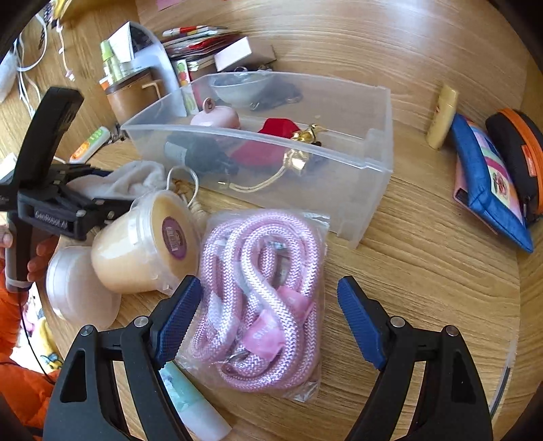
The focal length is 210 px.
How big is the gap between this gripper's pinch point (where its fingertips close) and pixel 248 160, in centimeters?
8.1

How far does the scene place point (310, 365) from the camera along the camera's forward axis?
8.8 cm

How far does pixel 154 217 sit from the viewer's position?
10.2 centimetres

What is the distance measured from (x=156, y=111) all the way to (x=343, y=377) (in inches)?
12.43

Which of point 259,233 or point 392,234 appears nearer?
point 259,233

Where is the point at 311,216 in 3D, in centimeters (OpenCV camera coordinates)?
(3.2, -0.6, 15.2)

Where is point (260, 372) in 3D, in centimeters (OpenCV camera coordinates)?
(-0.4, 7.3, 8.5)

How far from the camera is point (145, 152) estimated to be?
198 millimetres

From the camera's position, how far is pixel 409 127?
0.257 meters

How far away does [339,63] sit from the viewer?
0.241m

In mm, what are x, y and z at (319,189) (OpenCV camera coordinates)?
(32, -22, 126)

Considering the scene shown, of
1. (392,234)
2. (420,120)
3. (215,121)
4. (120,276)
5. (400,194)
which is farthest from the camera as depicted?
(420,120)

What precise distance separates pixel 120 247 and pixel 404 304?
7.44 inches

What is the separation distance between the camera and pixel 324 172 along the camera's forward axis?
0.365 ft

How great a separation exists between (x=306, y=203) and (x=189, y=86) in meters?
0.240

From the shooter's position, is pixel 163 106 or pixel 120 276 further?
pixel 163 106

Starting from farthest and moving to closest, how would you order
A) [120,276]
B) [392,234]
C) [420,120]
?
[420,120]
[392,234]
[120,276]

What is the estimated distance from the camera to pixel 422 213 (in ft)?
0.532

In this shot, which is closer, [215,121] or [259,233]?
[259,233]

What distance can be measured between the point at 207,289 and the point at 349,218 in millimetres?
99

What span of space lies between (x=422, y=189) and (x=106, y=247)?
0.933ft

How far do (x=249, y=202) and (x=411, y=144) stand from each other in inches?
9.52

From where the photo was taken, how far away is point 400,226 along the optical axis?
6.16 inches

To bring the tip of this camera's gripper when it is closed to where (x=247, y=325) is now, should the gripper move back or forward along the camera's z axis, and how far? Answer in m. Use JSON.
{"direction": "back", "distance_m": 0.033}

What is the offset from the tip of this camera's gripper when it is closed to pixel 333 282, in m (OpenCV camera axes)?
(0.044, 0.003, 0.007)

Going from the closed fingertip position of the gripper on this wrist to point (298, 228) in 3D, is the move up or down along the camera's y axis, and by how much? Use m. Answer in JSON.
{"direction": "up", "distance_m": 0.035}

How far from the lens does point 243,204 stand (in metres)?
0.184
